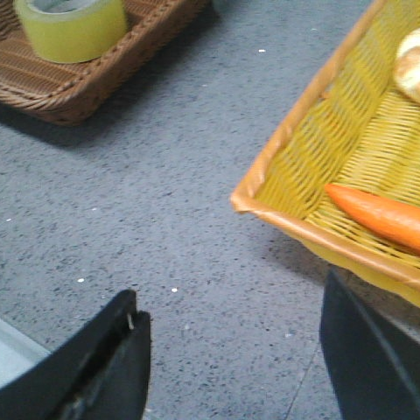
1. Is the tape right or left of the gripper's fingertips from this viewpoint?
left
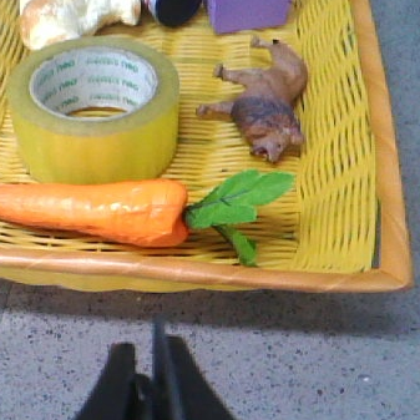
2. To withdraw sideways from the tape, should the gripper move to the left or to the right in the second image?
right
